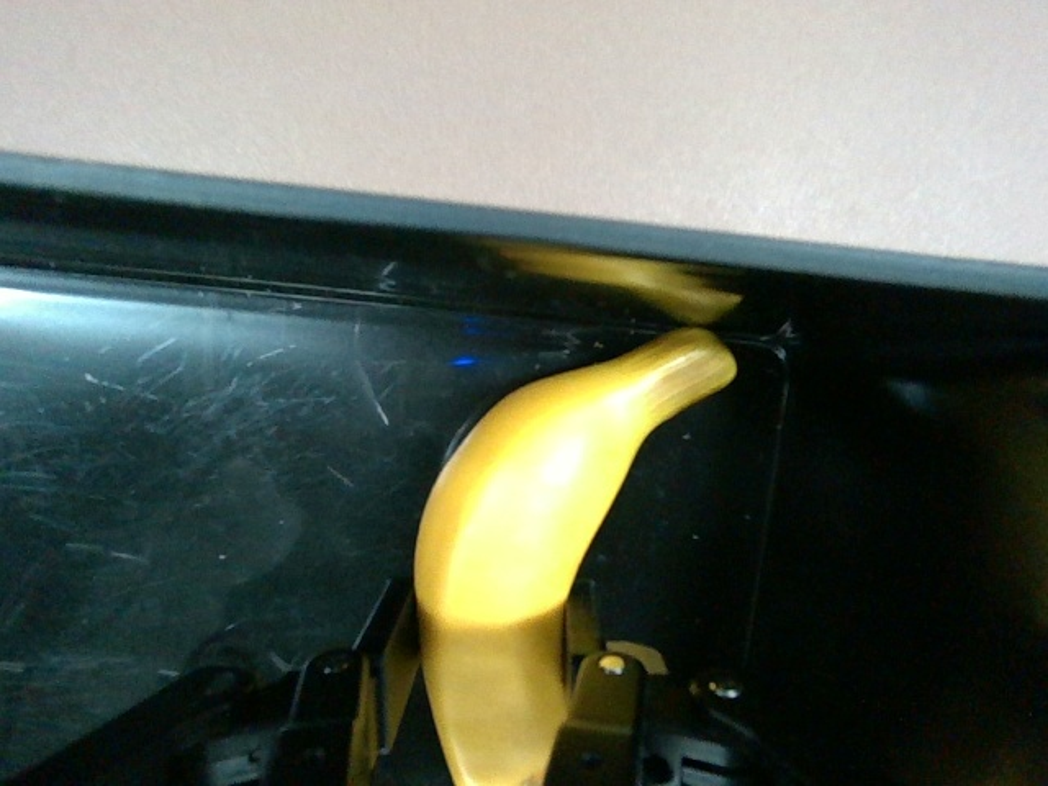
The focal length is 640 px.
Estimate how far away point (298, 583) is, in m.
0.18
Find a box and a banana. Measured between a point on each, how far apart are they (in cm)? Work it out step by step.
Box: pixel (328, 213), depth ≈ 9.0 cm
Banana: pixel (524, 524), depth ≈ 13.3 cm
Gap in the image plane ≈ 5.9 cm
Depth gap = 13.3 - 9.0 = 4.3 cm
Total distance = √(gap in the image plane² + depth gap²) = √(5.9² + 4.3²) = 7.3 cm
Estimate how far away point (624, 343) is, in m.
0.17
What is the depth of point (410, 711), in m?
0.18
